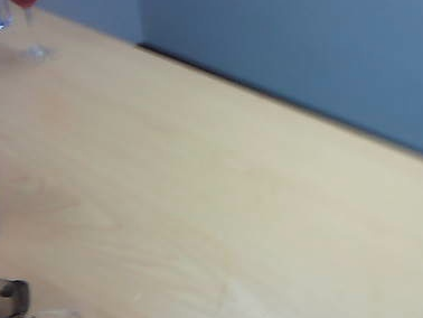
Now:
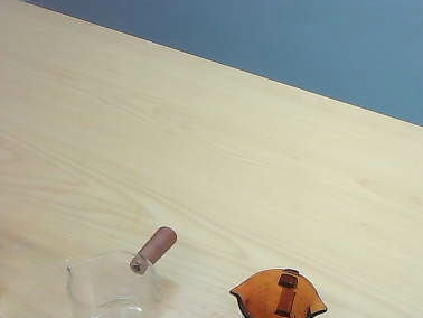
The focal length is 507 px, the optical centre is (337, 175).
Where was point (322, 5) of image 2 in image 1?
[416, 29]
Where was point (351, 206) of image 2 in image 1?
out of view
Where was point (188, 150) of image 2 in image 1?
[273, 220]
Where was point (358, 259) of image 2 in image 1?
out of view
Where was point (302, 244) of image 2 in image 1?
out of view
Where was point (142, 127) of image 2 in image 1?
[231, 191]
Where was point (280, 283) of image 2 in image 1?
out of view
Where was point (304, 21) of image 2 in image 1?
[397, 45]
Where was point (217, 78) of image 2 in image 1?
[306, 134]
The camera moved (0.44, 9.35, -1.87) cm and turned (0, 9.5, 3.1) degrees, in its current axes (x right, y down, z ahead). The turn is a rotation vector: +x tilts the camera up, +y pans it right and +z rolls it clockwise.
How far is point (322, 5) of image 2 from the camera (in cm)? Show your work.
Match in image 1: (416, 29)
Lens distortion: small
Without the rotation = (416, 29) rotated by (0, -9.5, -3.1) degrees = (323, 29)
Shift in y = 29 − 5 = 24 px
Pixels from centre = 29 − 175 = -146 px
Depth = (focal length × move down − pixels from centre × move ahead) ÷ shift = (507 × 9.35 − (-146) × (-1.87)) ÷ 24 = (4740.45 − 273.02) ÷ 24 = 4467.43 ÷ 24 = 186.1 cm
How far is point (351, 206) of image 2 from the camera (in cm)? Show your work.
Match in image 1: out of view, so can't triangulate
Depth by eye ≈ 58.3 cm
